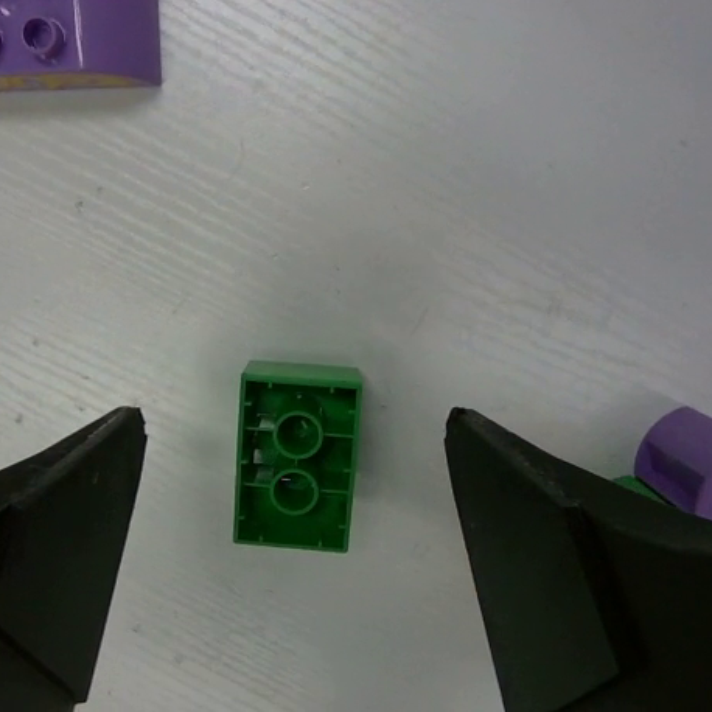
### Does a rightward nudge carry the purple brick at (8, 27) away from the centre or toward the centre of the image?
toward the centre

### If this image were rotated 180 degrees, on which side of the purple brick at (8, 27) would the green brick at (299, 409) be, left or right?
left

